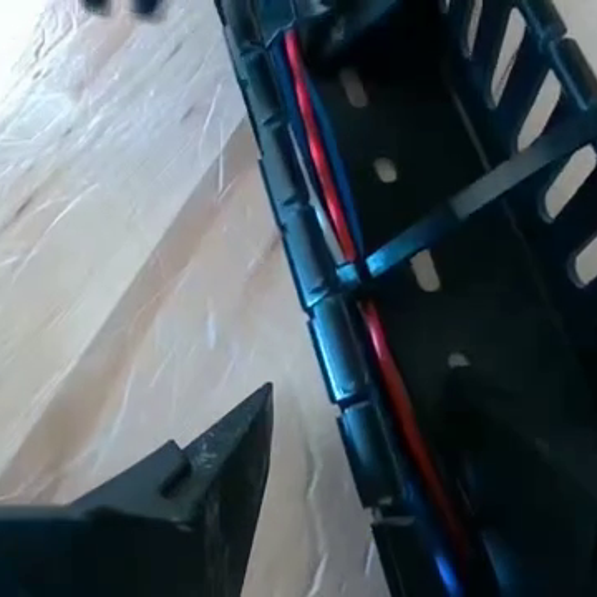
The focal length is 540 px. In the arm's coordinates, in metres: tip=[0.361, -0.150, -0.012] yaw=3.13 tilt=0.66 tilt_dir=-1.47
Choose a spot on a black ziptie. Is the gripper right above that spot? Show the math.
Black ziptie: at (559, 141)
Where the gripper would land: (363, 396)
Gap right in the picture ~ 0.030 m
Gap up in the picture ~ 0.032 m
Picture right, in the arm's axes = (cos(yaw), sin(yaw)) = (cos(3.13), sin(3.13)) = (-1.000, 0.012)
Picture up, in the arm's axes = (-sin(yaw), cos(yaw)) = (-0.012, -1.000)
Move = gap right * picture right + gap up * picture up = 0.030 * (-1.000, 0.012) + 0.032 * (-0.012, -1.000) = (-0.030, -0.032) m
New position = tip + move = (0.361, -0.150) + (-0.030, -0.032) = (0.331, -0.182) m
Length of the move = sqrt((-0.030)**2 + (-0.032)**2) = 0.044 m
Lined up (within 0.02 m)? 0.044 >= 0.02, so no
